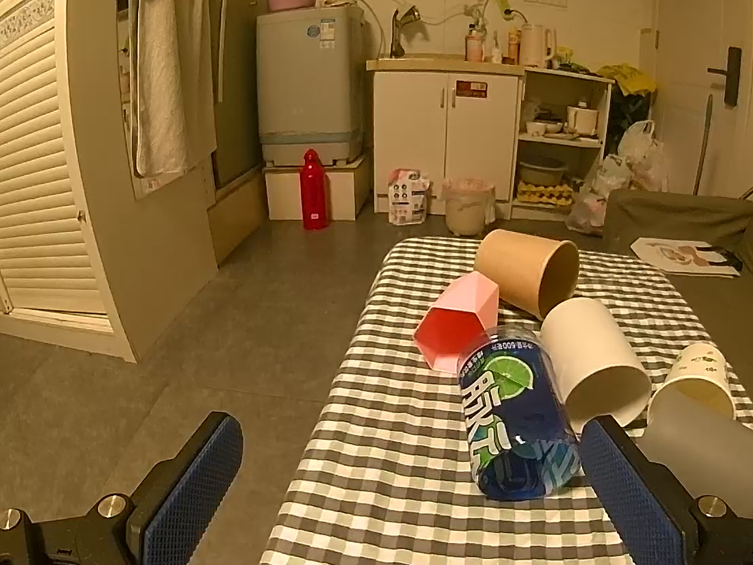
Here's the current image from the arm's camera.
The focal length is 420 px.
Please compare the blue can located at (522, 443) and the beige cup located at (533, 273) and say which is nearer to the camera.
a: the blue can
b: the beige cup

a

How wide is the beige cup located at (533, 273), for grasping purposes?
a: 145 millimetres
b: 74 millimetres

b

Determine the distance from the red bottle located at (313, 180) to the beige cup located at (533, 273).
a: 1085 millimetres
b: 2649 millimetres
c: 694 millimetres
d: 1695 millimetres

d

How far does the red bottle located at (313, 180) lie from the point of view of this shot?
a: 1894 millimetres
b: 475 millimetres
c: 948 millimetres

a

